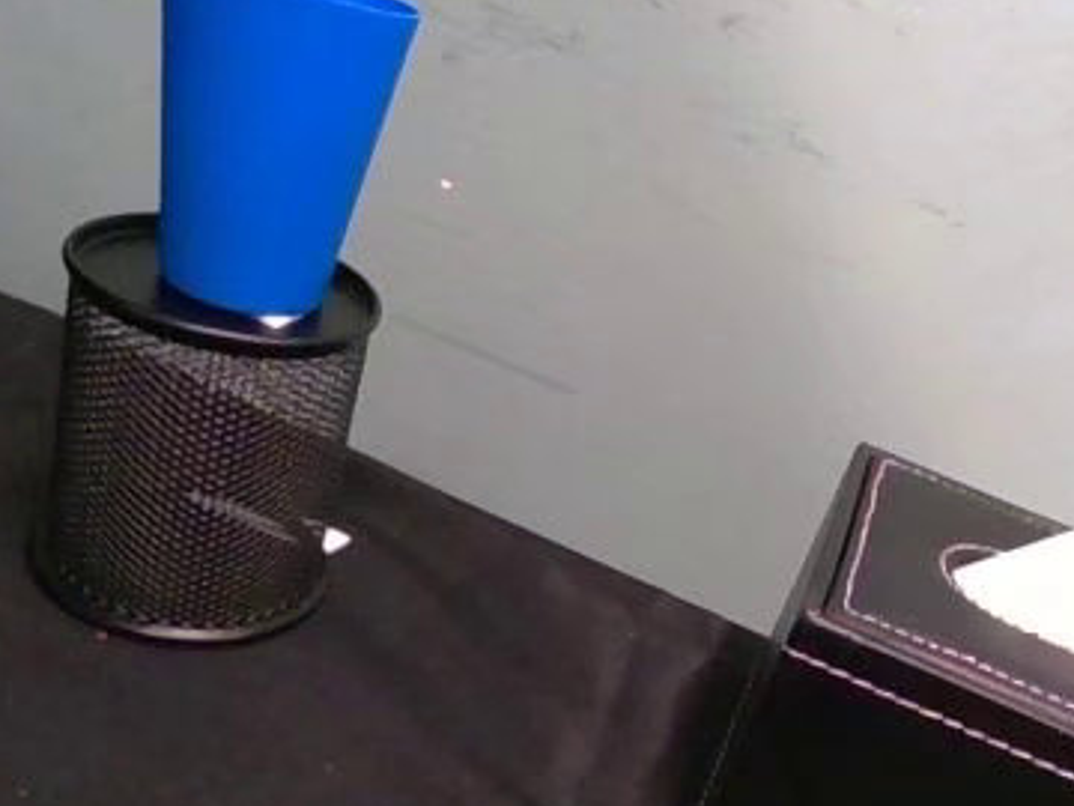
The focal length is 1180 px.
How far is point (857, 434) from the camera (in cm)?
66.2
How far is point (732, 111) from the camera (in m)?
0.619
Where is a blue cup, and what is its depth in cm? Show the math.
Position in the image: (281, 58)
Opposite edges: (163, 105), (365, 169)
Size in the image = √((365 - 163)² + (169 - 105)²) = 212 px
True size ≈ 5.0 cm
Distance from the camera = focal length · true size / size in the image = 1180 · 5.0 / 212 = 27.8 cm
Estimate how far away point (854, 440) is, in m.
0.664
